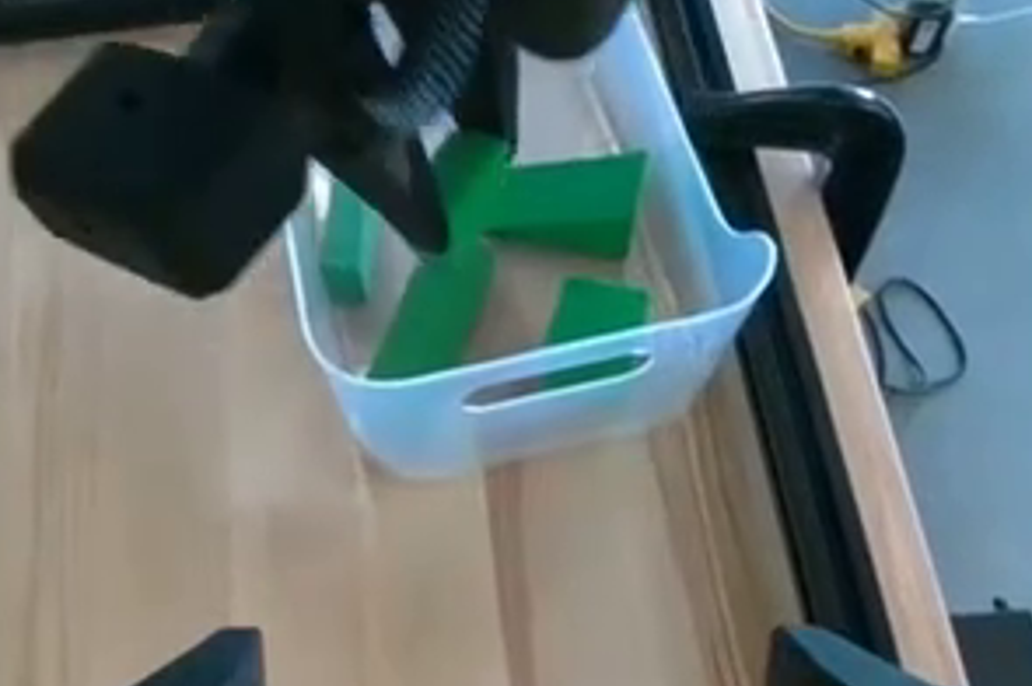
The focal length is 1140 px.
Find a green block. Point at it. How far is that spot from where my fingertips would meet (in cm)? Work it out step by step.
Where the fingertips would meet: at (528, 672), depth ≈ 10.9 cm
Green block: at (564, 208), depth ≈ 41.8 cm
Ahead = object depth - fingertip depth = 41.8 - 10.9 = 30.9 cm
Right of the fingertips ≈ 4.3 cm
Down from the fingertips ≈ -11.9 cm
Straight-line distance = √(ahead² + right² + down²) = √(30.9² + 4.3² + (-11.9)²) = 33.4 cm
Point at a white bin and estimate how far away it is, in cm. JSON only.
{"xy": [456, 421], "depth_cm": 36.0}
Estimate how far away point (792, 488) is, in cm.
38.1
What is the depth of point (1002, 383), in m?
1.389
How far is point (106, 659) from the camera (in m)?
0.371
